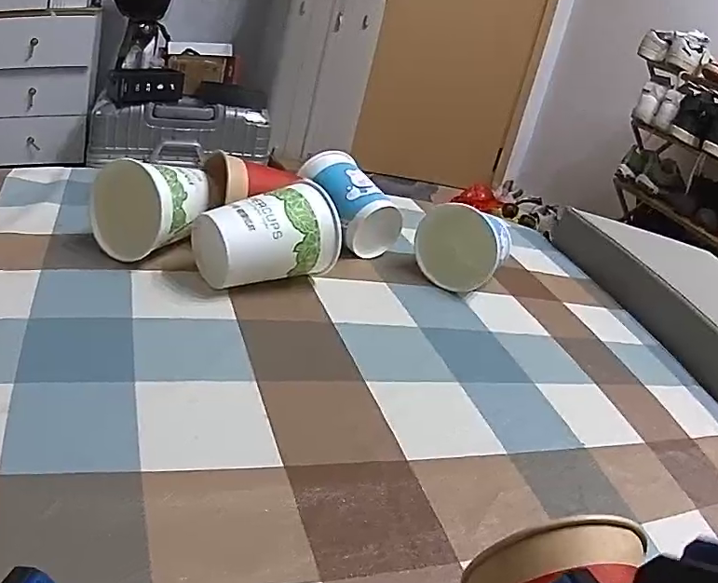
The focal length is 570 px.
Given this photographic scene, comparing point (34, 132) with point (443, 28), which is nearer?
point (34, 132)

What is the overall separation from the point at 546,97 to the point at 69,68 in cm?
195.0

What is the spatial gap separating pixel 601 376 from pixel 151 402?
0.332 metres

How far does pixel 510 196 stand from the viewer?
7.411ft

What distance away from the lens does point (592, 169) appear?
2182mm

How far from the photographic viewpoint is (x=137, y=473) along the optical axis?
8.65 inches

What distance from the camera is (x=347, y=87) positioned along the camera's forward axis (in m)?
1.703

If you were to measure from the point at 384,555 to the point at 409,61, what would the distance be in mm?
2242

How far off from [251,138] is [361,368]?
49.43 inches

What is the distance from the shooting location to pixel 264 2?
192.2 centimetres

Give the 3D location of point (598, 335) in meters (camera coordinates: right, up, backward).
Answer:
(0.218, -0.032, -0.490)

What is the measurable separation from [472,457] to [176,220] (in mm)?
248

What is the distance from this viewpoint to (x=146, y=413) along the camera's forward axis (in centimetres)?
25.4

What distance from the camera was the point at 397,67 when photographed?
2190 millimetres

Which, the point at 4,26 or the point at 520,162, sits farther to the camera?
the point at 520,162

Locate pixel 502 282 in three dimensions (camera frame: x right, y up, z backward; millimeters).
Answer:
(134, 11, -527)

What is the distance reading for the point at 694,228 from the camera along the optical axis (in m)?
1.419

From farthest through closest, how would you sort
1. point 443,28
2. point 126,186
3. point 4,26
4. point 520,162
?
point 520,162 > point 443,28 > point 4,26 > point 126,186

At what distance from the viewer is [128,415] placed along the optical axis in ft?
0.816

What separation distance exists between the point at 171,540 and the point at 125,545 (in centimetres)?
1.8

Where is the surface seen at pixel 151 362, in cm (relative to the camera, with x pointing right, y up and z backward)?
(-11.0, -3.6, -29.0)

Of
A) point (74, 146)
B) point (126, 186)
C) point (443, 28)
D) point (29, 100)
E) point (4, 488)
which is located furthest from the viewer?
point (443, 28)

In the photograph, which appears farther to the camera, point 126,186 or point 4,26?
point 4,26
